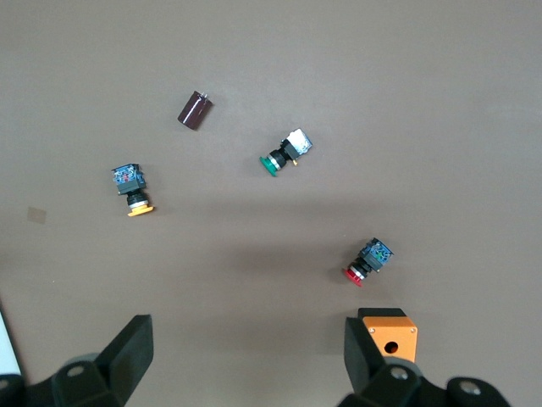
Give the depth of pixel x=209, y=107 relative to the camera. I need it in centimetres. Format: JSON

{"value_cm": 50.2}

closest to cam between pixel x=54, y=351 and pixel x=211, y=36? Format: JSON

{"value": "pixel x=211, y=36"}

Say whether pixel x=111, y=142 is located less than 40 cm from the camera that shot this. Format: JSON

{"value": false}

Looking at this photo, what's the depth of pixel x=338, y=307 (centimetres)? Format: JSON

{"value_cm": 56.6}

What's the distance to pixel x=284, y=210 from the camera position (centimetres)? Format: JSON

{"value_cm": 53.7}

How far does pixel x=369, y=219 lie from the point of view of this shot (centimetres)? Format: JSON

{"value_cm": 54.0}

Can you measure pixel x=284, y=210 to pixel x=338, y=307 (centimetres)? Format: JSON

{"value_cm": 19.4}

